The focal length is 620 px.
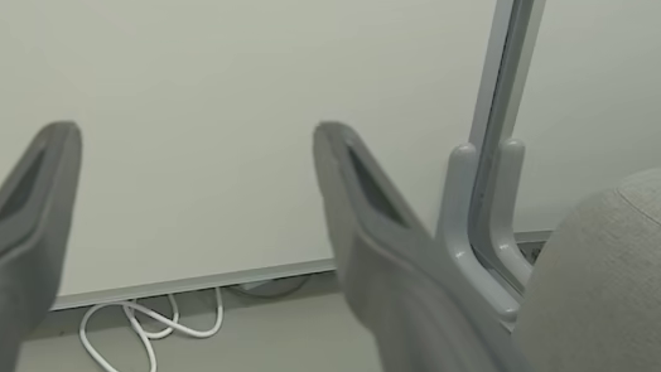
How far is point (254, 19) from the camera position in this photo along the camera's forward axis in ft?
2.243

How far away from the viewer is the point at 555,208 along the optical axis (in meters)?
1.044

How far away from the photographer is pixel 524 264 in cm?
97.0

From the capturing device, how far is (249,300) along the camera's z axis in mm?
926

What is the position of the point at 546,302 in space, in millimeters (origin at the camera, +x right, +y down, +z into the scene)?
(207, 110, 666)

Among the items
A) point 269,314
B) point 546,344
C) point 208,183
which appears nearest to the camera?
point 546,344

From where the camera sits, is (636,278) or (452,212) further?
(452,212)

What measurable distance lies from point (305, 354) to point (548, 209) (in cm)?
45.0

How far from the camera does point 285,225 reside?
845mm

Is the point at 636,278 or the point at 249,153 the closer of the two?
the point at 636,278

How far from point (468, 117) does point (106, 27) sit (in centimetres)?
50.5

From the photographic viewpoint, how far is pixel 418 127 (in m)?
0.856

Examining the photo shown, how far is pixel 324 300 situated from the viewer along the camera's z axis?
0.949 meters

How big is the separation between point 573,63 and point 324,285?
18.82 inches

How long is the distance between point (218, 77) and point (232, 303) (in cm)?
36.5

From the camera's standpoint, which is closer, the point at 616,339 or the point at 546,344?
the point at 616,339

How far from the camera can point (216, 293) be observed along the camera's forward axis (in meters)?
0.913

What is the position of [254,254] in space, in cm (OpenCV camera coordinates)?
(-10.2, 9.1, 84.7)

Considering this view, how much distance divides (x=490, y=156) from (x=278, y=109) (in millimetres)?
345

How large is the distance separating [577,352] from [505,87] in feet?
1.254

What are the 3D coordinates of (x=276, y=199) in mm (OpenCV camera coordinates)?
(-69, 17, 819)

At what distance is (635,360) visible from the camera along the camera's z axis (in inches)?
22.46

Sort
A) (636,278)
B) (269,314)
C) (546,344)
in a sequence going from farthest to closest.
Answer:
(269,314)
(546,344)
(636,278)
